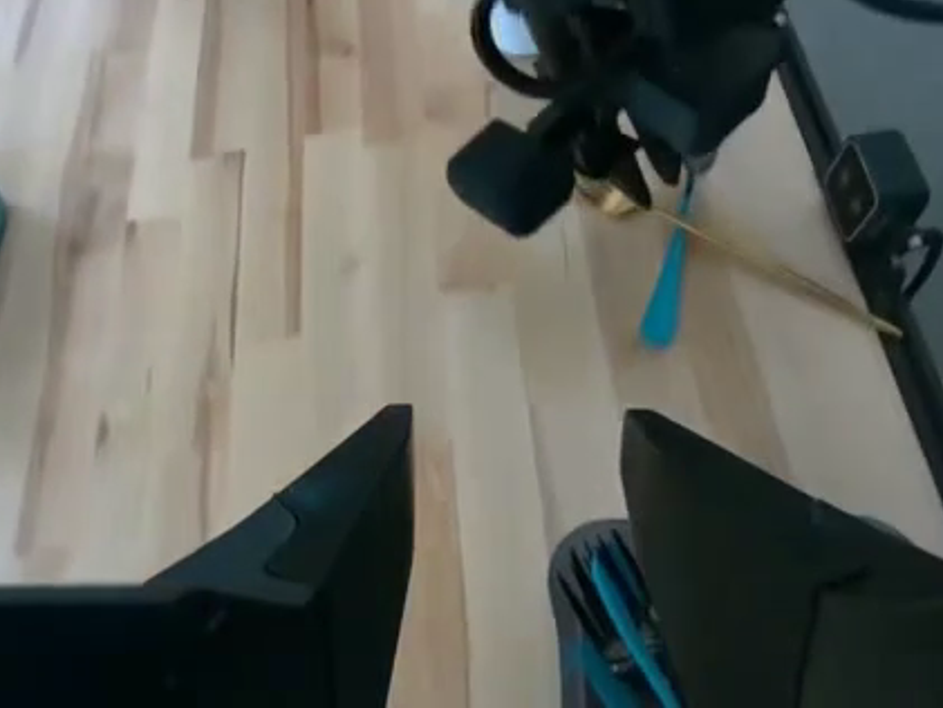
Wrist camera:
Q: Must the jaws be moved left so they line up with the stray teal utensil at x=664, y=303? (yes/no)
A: no
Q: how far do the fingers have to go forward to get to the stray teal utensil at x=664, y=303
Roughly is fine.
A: 29 cm
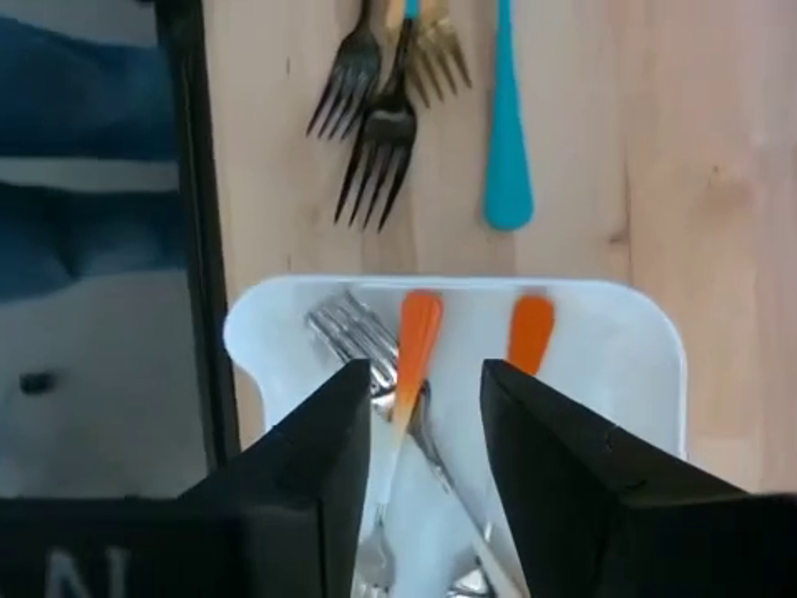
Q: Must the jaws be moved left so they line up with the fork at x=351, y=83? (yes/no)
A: yes
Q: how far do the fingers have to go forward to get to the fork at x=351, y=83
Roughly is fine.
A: 16 cm
